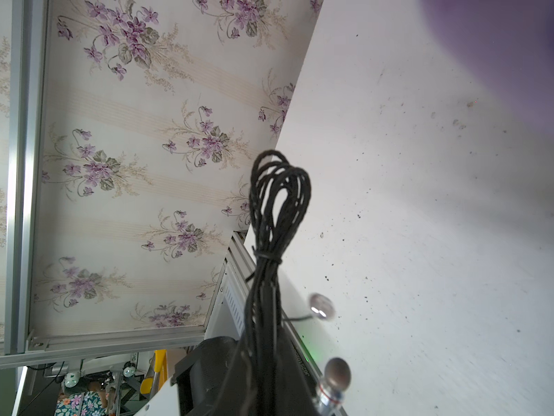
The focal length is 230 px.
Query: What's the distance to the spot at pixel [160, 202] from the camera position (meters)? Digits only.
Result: 0.464
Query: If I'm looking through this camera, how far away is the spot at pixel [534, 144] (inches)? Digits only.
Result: 6.9
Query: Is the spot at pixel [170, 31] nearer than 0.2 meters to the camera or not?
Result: No.
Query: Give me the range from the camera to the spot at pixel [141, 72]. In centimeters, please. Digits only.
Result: 37.5
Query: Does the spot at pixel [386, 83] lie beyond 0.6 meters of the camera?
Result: No.
